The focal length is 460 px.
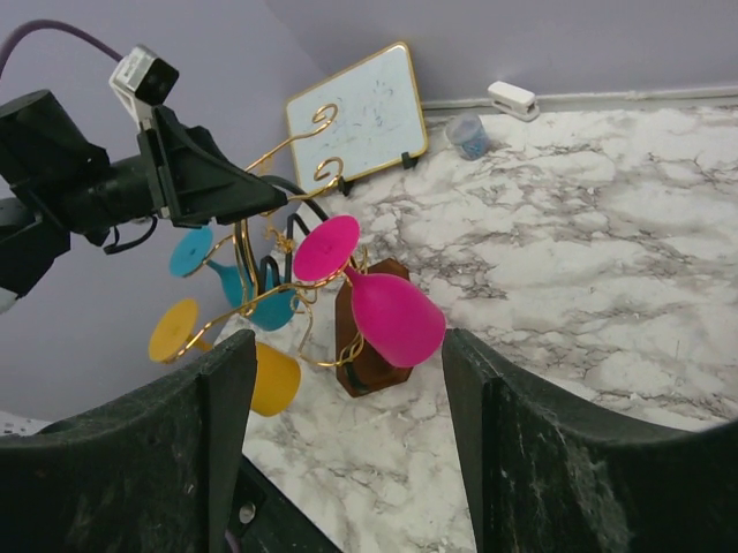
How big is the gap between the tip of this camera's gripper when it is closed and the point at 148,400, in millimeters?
72

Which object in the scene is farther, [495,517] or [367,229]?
[367,229]

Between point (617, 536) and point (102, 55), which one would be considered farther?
point (102, 55)

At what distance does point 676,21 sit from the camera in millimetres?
545

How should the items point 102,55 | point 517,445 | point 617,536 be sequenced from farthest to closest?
point 102,55 > point 517,445 > point 617,536

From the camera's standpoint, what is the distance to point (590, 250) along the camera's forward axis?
0.56 m

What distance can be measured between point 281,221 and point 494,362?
0.94 meters

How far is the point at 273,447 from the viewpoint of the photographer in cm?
69.4

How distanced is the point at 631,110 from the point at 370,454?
597mm

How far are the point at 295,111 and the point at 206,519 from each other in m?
0.95

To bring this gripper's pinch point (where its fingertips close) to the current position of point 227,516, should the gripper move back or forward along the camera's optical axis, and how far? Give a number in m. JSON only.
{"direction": "back", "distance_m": 0.035}

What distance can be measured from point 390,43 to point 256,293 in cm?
60.0

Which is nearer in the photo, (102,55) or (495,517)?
(495,517)

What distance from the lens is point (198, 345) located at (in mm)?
494

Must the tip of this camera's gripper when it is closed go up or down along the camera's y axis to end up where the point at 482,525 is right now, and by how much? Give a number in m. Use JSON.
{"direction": "down", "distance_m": 0.038}

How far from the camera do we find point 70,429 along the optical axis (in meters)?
0.07

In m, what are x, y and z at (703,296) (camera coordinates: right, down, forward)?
(0.346, 0.019, 0.467)

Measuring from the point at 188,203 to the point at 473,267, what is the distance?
1.335 ft

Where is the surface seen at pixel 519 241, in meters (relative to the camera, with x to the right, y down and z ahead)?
(0.206, -0.052, 0.629)

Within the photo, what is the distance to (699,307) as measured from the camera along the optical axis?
0.47 meters

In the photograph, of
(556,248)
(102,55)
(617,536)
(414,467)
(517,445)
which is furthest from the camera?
(102,55)

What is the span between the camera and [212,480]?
0.10 meters

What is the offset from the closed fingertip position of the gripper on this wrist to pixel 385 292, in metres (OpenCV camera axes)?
(0.021, -0.005, 0.302)

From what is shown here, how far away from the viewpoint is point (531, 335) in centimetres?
55.3

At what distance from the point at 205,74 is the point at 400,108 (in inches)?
14.64

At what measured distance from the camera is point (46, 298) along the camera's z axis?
74.6 centimetres

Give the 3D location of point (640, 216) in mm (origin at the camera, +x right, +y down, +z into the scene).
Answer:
(329, -77, 549)
